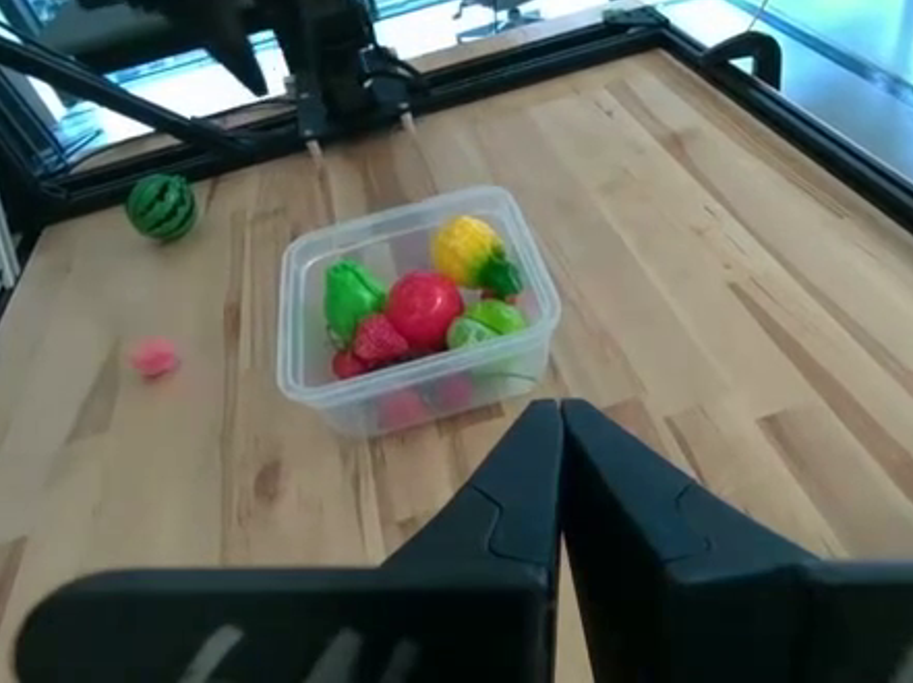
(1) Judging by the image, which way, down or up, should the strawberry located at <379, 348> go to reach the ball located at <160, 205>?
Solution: up
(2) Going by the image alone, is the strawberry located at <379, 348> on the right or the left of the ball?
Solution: right
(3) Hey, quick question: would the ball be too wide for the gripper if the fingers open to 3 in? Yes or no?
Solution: no
